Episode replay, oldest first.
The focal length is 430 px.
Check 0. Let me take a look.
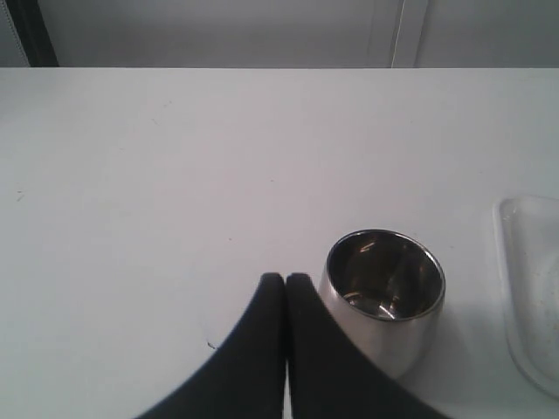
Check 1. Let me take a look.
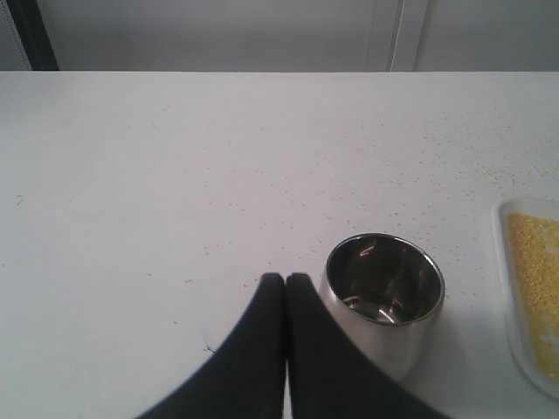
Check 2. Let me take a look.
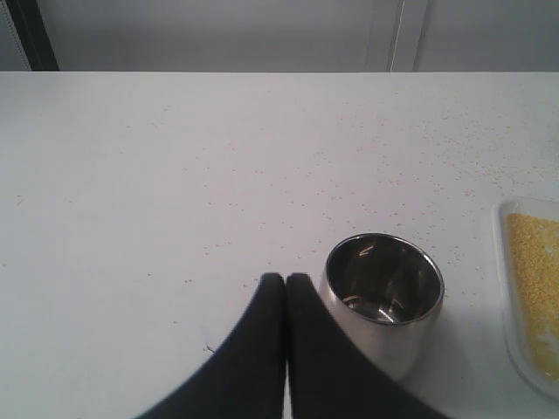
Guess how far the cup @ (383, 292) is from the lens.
11.4in
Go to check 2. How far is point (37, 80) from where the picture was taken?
24.3in
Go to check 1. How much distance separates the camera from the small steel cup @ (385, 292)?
11.4in
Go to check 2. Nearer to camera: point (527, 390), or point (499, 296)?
Point (527, 390)
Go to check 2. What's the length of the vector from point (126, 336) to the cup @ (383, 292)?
6.9in
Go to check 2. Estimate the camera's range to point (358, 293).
11.6in
